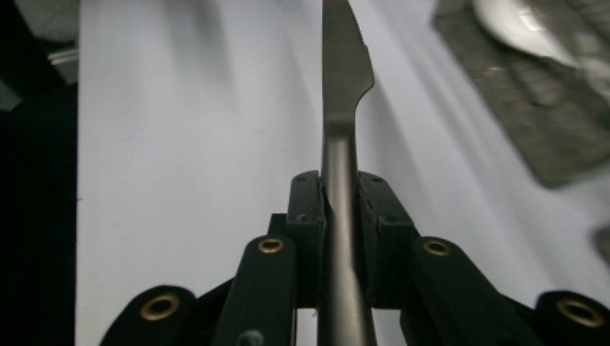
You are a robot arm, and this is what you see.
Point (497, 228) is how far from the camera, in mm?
It's roughly 168 mm from the lens.
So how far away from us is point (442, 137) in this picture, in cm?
19.3 cm from the camera.
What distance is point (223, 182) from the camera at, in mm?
The camera is 187 mm from point (223, 182).
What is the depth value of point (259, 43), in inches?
Depth: 9.1 in.
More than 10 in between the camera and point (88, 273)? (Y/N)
N.
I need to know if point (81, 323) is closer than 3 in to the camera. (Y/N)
N.
